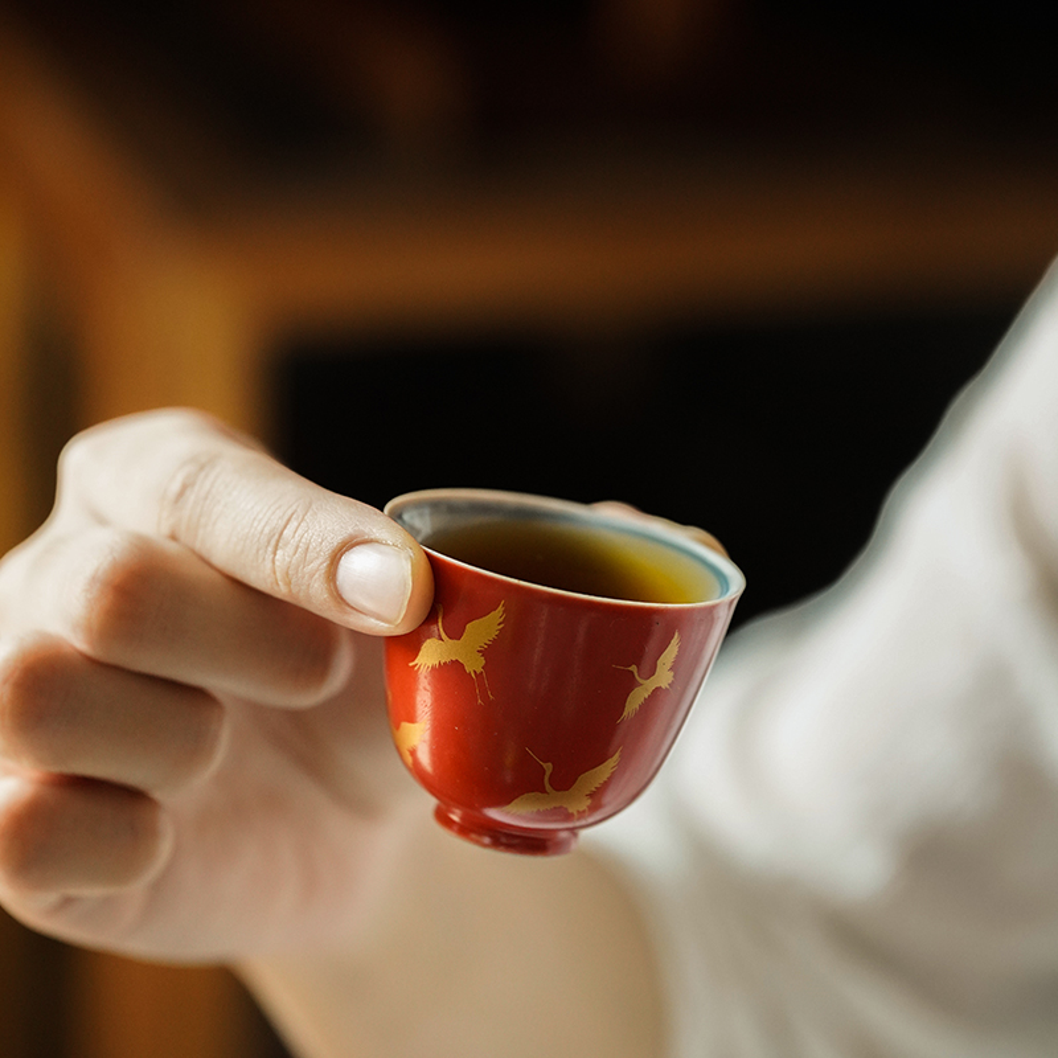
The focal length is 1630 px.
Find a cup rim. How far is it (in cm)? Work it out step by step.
Position in the image: (577, 512)
Opposite edges: (392, 499), (743, 575)
Apparent span = √((743 − 392)² + (575 − 499)²) = 359 px
Real span ≈ 6.6 cm
Distance = focal length × real span / apparent span = 1630 × 6.6 / 359 = 30.0 cm
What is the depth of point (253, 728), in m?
0.350
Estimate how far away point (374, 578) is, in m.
0.265
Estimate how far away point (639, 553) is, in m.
0.306
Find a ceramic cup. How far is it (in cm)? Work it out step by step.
Position in the image: (548, 659)
Opposite edges: (468, 839), (616, 513)
Apparent span = √((616 − 468)² + (839 − 513)²) = 358 px
Real span ≈ 6.0 cm
Distance = focal length × real span / apparent span = 1630 × 6.0 / 358 = 27.3 cm
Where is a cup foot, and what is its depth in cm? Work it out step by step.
Position in the image: (503, 835)
Opposite edges: (434, 816), (571, 849)
Apparent span = √((571 − 434)² + (849 − 816)²) = 141 px
Real span ≈ 2.5 cm
Distance = focal length × real span / apparent span = 1630 × 2.5 / 141 = 28.9 cm
